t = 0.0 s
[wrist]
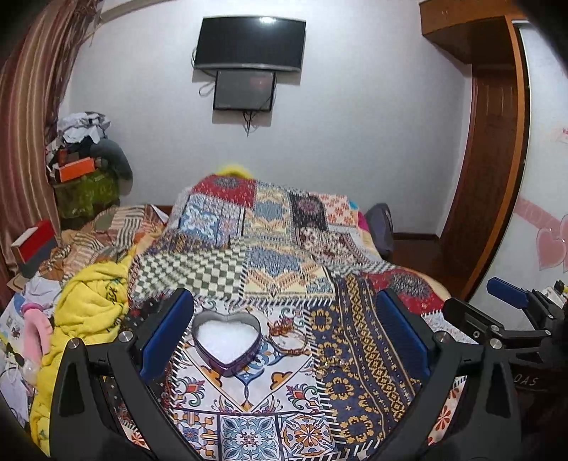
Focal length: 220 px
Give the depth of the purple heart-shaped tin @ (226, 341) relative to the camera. ~26.1cm
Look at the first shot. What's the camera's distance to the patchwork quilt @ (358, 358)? ~28.2cm
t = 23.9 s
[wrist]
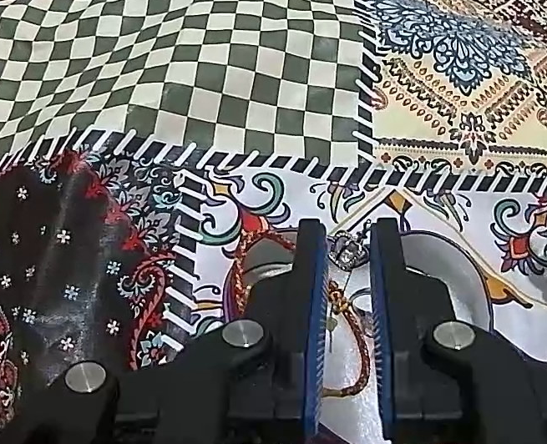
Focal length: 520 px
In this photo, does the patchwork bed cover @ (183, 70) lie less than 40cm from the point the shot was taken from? yes
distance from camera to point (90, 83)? ~25.1cm
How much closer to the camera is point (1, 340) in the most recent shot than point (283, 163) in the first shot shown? 130.2cm
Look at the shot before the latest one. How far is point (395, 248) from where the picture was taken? ~179.0cm
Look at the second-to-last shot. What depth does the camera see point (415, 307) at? ~33.4cm
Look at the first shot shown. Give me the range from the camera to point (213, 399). ~19.2cm
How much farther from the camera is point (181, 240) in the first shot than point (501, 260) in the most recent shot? 33.8cm
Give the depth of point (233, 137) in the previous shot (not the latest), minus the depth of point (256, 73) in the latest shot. 115.1cm
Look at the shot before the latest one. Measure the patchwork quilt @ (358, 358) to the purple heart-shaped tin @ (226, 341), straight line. ~20.1cm
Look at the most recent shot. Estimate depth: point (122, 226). ~21.9cm
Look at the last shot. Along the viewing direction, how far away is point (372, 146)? ~25.3cm
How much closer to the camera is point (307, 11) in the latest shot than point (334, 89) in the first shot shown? 101.4cm
